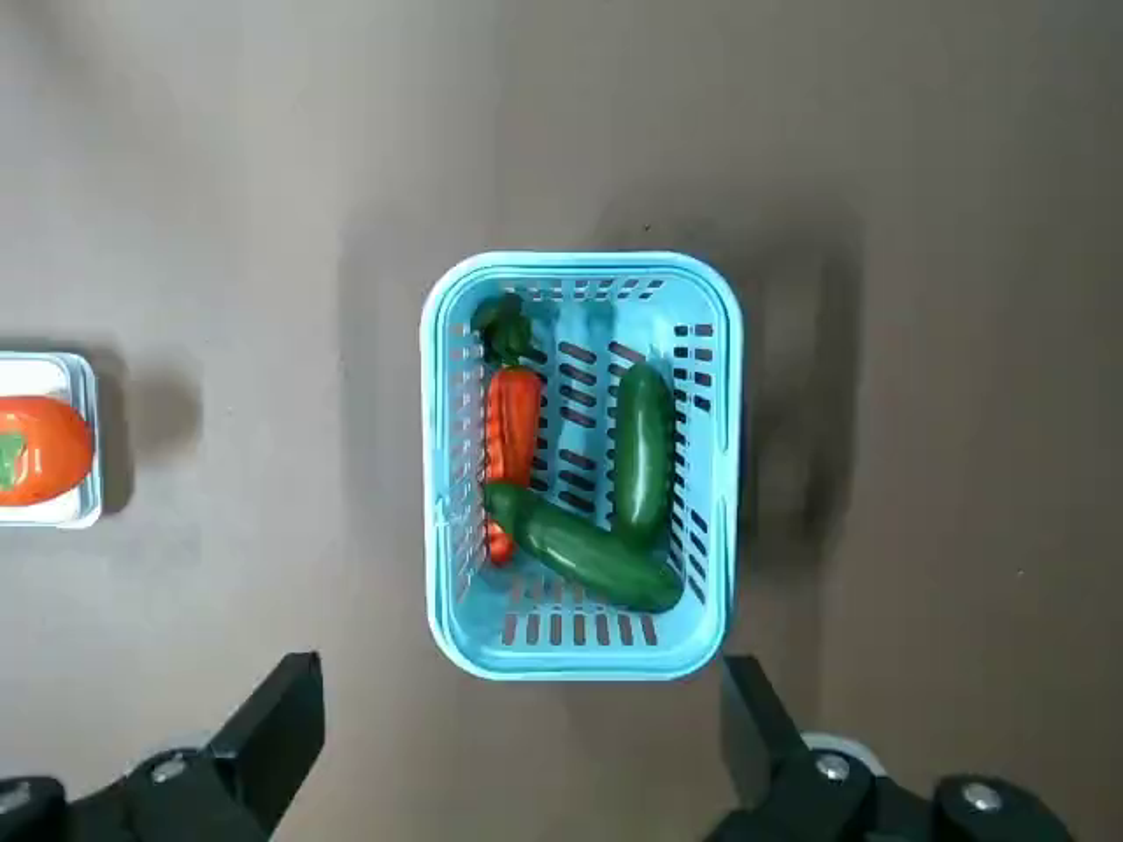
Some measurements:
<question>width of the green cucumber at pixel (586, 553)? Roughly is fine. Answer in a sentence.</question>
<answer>The green cucumber at pixel (586, 553) has a width of 45 mm.</answer>
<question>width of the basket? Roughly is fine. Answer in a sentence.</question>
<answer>The basket has a width of 198 mm.</answer>
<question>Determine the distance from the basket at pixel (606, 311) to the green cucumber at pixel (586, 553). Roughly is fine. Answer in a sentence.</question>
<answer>From the basket at pixel (606, 311) to the green cucumber at pixel (586, 553) it is 199 mm.</answer>
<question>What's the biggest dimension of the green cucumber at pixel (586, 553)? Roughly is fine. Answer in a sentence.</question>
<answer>The object referred to as the green cucumber at pixel (586, 553) is roughly 165 mm long.</answer>
